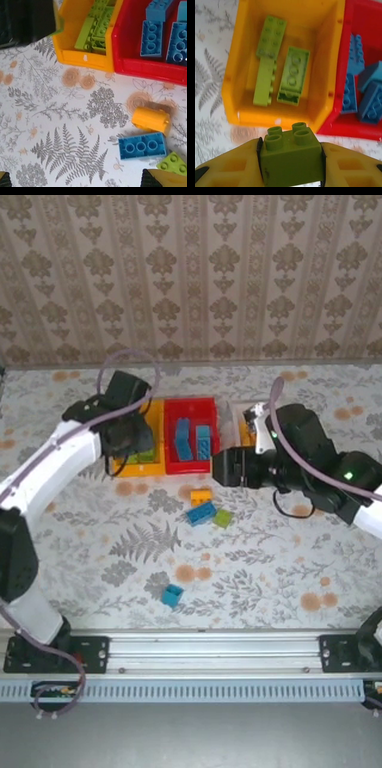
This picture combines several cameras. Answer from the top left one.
| tool tip to the small green plate at (174, 163) along axis | 6 inches |
| forward reach from the fingertips to the orange brick at (151, 120) | 8 inches |
| the blue brick at (142, 145) distance along gripper axis | 7 inches |
